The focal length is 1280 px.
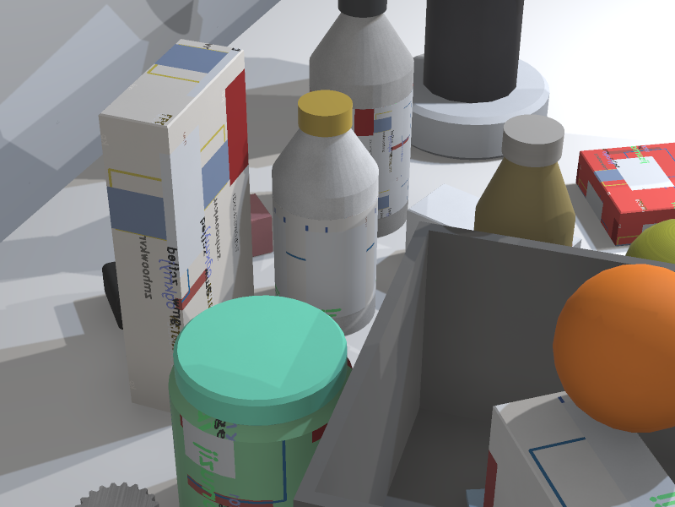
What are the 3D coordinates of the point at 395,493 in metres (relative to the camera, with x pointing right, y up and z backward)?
(0.029, -0.121, -0.651)

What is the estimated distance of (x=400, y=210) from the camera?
84.7 centimetres

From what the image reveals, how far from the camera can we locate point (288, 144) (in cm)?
71.8

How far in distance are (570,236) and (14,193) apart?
1.972 ft

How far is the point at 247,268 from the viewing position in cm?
73.5

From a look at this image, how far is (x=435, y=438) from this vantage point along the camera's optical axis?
0.684m

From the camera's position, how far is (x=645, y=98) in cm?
100.6

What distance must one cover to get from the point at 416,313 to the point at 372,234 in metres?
0.103

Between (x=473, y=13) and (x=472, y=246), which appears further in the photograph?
(x=473, y=13)

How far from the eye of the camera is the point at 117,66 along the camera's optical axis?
1.213m

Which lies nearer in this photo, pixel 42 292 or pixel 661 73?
pixel 42 292

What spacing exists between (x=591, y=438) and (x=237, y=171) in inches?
9.47

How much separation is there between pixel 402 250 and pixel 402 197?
36mm

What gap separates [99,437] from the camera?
0.688 meters

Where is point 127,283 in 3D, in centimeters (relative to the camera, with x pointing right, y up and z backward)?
(-10.8, -1.5, -66.1)

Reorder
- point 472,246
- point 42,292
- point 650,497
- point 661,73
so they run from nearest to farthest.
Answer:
point 650,497, point 472,246, point 42,292, point 661,73

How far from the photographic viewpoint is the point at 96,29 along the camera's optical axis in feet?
3.820
